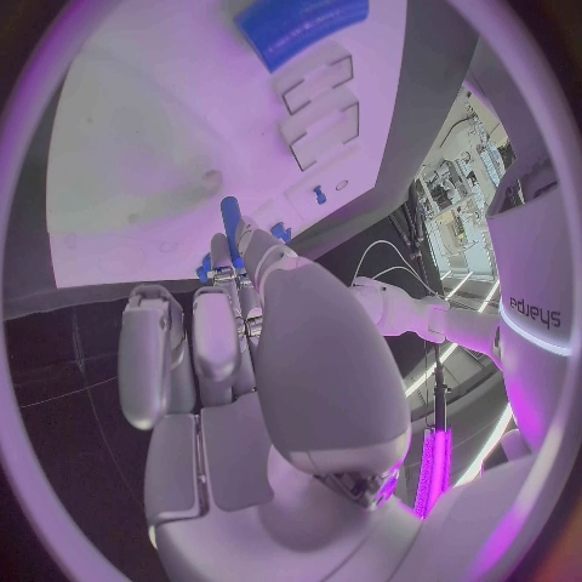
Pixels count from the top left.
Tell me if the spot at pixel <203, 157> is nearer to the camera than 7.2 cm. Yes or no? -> No.
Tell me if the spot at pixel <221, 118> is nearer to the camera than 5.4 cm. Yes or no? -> No.
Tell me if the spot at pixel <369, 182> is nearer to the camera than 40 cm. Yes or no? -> Yes.
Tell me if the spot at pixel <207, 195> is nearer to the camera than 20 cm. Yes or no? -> Yes.
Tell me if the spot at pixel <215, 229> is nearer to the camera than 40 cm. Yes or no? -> Yes.
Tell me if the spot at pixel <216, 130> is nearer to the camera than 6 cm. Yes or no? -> No.
